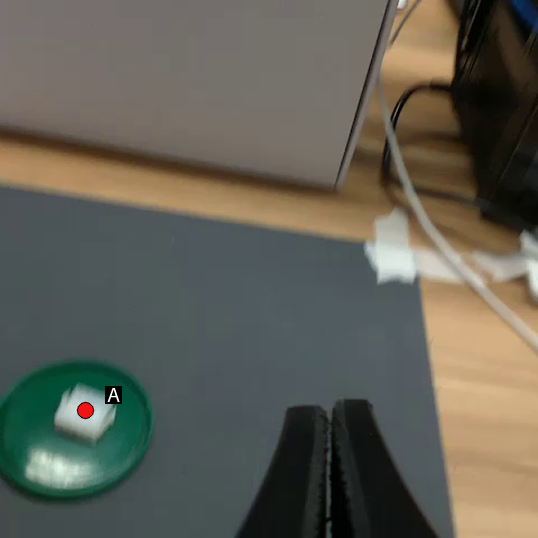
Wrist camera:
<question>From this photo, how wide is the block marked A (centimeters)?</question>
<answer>3.2</answer>
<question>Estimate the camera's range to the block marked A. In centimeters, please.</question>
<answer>38.6</answer>
